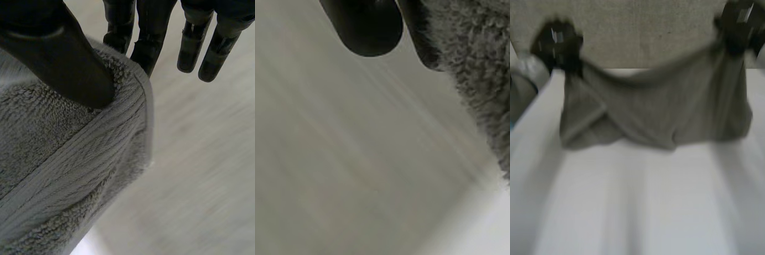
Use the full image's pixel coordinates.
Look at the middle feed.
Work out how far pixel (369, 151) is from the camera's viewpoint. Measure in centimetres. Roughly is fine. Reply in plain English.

From the look of it, pixel (369, 151) is 59 centimeters from the camera.

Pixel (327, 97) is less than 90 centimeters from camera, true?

Yes.

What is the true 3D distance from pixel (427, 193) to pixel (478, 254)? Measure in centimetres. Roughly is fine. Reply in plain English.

distance from pixel (427, 193) to pixel (478, 254) is roughly 10 centimeters

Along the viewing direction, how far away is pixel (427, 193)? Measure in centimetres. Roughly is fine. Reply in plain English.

Looking through the camera, pixel (427, 193) is about 61 centimeters away.

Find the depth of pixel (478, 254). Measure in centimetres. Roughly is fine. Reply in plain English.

From where the picture was taken, pixel (478, 254) is about 54 centimeters away.

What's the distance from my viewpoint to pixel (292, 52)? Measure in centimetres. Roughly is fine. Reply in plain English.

The photo places pixel (292, 52) at a depth of 56 centimeters.

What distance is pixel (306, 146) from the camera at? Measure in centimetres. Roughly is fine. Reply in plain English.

From the lens, pixel (306, 146) is about 56 centimeters away.

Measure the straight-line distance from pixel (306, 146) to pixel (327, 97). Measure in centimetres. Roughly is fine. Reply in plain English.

Measured point to point, pixel (306, 146) and pixel (327, 97) are 6 centimeters apart.

